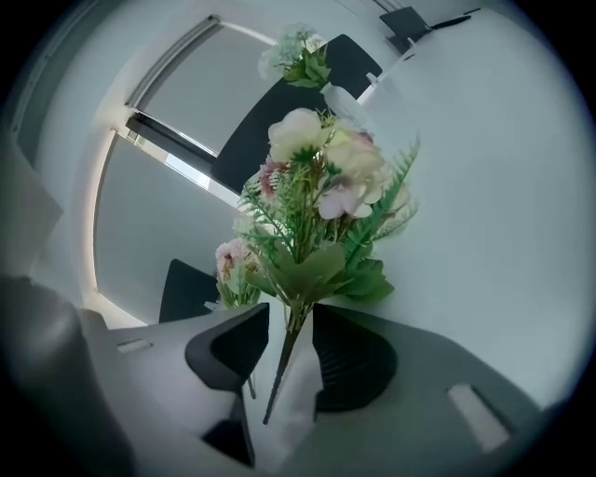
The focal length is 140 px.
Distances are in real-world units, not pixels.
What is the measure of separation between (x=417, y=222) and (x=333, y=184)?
72mm

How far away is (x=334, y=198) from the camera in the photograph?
0.090 meters

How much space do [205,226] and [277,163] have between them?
25.15 inches

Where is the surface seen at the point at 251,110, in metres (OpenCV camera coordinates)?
(-0.126, -0.363, 0.316)

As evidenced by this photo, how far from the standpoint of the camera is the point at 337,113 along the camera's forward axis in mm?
277

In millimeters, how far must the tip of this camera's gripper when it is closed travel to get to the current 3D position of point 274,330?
93

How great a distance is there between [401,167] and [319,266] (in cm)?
15.0

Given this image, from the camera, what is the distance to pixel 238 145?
35.2 cm

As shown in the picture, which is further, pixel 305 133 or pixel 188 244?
pixel 188 244

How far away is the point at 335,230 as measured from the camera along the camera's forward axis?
96 mm

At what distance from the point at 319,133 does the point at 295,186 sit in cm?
3.9

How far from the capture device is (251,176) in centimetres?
39.9

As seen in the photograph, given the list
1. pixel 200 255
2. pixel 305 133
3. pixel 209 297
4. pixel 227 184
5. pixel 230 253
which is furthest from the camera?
pixel 200 255

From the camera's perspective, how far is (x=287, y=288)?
0.298ft

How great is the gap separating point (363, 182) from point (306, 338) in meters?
0.143

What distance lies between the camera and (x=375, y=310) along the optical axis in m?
0.092

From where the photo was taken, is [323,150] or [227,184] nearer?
[323,150]

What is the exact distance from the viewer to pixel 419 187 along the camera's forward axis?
9.6 centimetres

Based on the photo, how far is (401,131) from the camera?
5.61 inches

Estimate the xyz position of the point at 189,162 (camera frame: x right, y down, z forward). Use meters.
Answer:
(-0.524, -0.365, 0.552)

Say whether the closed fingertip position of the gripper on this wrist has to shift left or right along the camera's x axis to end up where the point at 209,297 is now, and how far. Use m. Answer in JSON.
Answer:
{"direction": "left", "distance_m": 0.375}

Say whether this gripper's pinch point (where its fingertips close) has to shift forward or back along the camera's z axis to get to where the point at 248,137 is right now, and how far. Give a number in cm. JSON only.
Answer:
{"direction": "forward", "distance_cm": 24.1}

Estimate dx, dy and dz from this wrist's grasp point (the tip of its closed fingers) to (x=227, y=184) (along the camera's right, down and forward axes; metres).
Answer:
(-0.198, -0.209, 0.282)

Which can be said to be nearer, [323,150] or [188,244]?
[323,150]

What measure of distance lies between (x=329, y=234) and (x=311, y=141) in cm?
6.4

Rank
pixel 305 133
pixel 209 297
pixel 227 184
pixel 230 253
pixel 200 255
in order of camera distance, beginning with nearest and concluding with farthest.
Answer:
1. pixel 305 133
2. pixel 230 253
3. pixel 227 184
4. pixel 209 297
5. pixel 200 255

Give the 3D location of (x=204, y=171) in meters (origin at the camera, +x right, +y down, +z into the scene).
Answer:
(-0.451, -0.319, 0.591)
